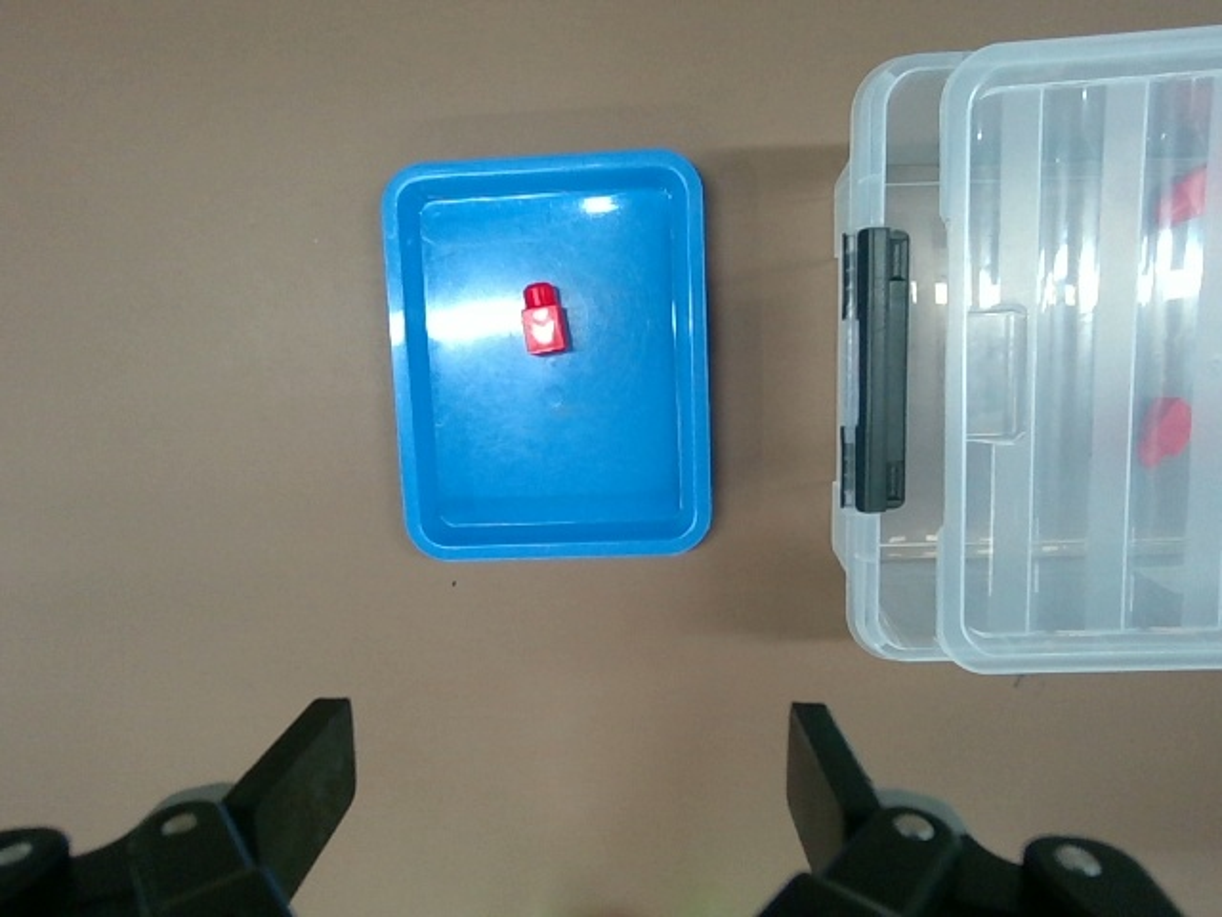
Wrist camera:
Is the black latch at (883, 375) farther from the camera than the blue tray at (430, 478), or is it the other way around? Format: JSON
Answer: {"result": "blue tray"}
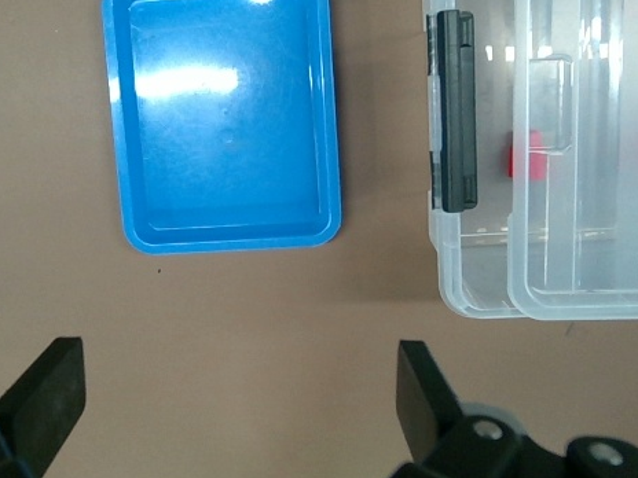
Is the latch at (457, 110) farther from the camera than the empty blue tray at (121, 110), or is it the other way around? Format: JSON
Answer: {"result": "empty blue tray"}
